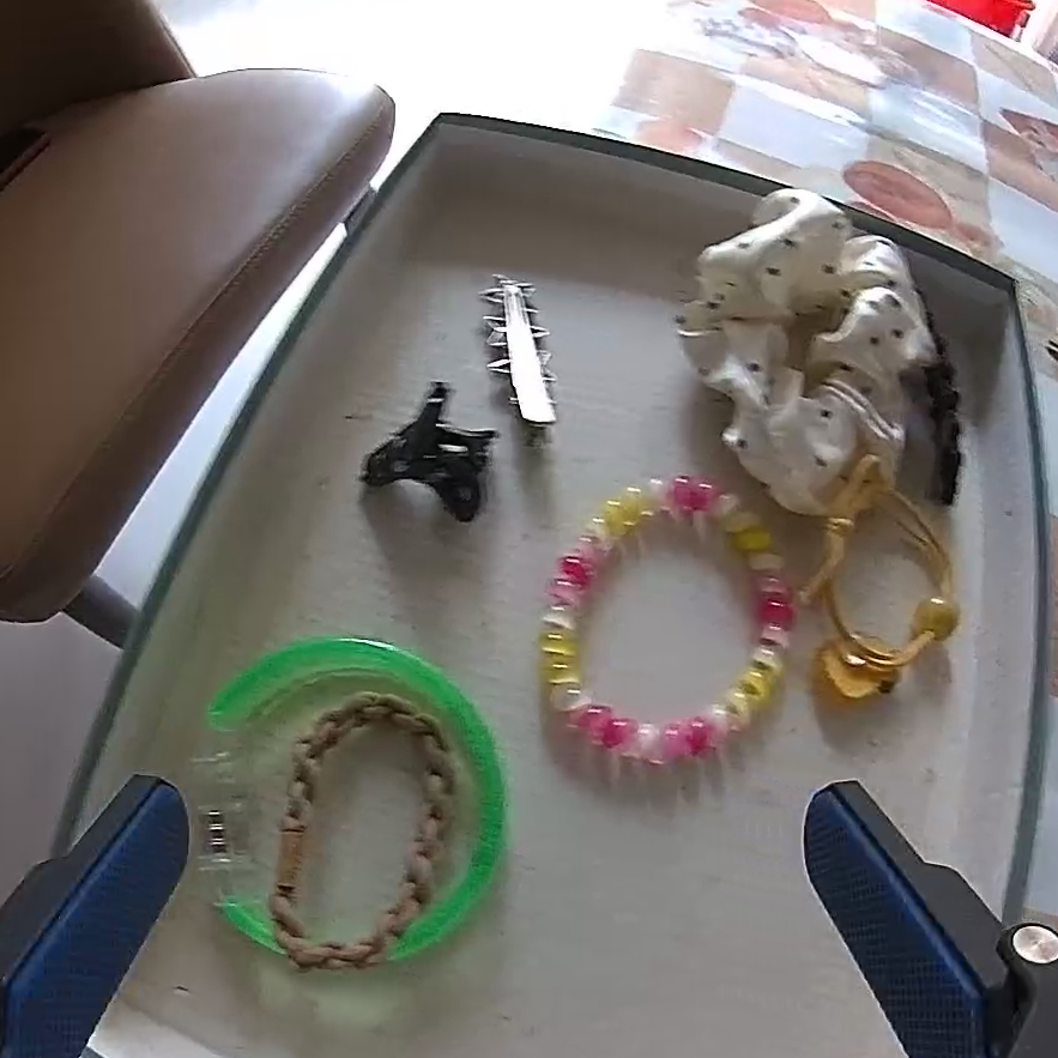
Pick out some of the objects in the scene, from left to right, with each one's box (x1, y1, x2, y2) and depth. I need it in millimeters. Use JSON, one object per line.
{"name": "green plastic ring", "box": [207, 637, 507, 960], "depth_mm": 167}
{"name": "black hair claw clip", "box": [362, 382, 495, 522], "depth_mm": 183}
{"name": "silver hair clip", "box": [482, 277, 556, 440], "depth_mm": 203}
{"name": "pink yellow bead bracelet", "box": [539, 476, 796, 764], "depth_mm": 178}
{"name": "yellow hair tie", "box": [798, 457, 961, 700], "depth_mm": 170}

